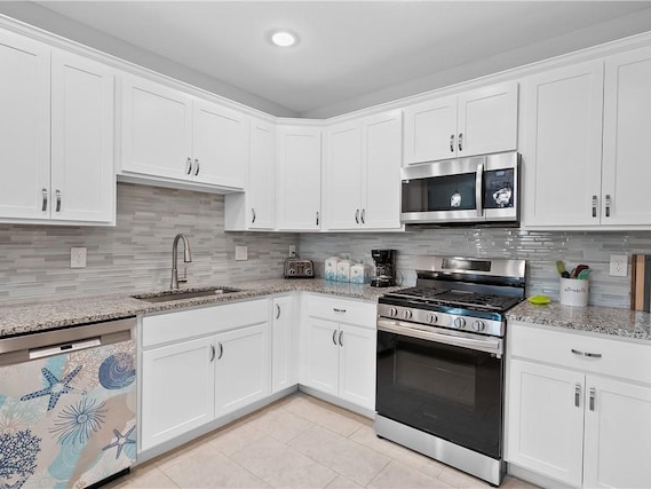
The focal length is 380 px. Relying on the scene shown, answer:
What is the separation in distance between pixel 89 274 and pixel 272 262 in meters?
1.56

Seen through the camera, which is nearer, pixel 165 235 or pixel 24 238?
pixel 24 238

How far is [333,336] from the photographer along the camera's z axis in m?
2.82

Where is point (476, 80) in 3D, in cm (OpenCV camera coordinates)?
(98, -106, 243)

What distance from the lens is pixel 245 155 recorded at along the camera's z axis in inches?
119

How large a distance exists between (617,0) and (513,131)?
33.5 inches

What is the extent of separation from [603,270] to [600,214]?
422 millimetres

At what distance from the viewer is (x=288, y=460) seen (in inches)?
88.1

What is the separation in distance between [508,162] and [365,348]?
1.52 m

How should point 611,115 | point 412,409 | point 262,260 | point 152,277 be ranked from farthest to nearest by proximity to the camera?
point 262,260
point 152,277
point 412,409
point 611,115

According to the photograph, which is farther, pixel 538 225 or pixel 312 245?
pixel 312 245

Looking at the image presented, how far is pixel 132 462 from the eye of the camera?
6.83ft

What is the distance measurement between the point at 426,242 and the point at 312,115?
1.83m

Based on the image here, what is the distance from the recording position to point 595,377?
1.78m

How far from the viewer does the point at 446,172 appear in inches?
99.6

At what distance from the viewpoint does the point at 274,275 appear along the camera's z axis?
12.1 feet

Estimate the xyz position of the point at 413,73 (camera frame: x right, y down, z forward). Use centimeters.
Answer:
(71, -137, 303)

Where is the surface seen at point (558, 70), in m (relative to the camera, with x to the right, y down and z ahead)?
(1.34, -1.00, 2.15)

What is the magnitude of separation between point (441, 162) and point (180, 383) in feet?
7.18

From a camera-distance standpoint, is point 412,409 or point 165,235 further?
point 165,235

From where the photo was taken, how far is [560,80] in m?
2.14

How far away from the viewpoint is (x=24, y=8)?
2.21 metres

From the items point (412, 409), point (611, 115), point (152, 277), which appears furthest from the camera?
point (152, 277)
